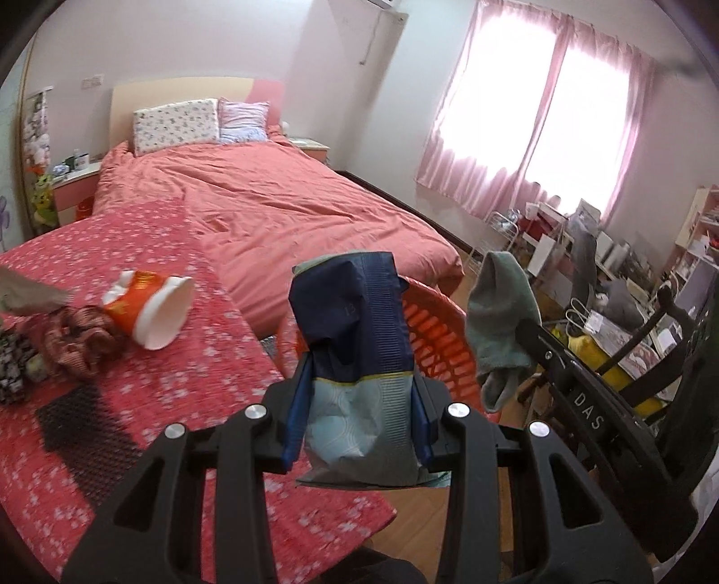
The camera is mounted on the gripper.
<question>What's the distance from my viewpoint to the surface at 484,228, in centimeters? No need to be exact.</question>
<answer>209cm.</answer>
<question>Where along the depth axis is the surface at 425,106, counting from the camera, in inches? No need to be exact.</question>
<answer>83in.</answer>
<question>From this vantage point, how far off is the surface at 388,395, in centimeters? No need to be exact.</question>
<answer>9cm.</answer>
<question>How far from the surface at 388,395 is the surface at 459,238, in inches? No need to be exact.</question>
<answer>97in.</answer>
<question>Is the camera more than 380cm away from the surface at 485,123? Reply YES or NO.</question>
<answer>NO.</answer>
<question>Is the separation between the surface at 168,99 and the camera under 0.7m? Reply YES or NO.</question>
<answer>NO.</answer>
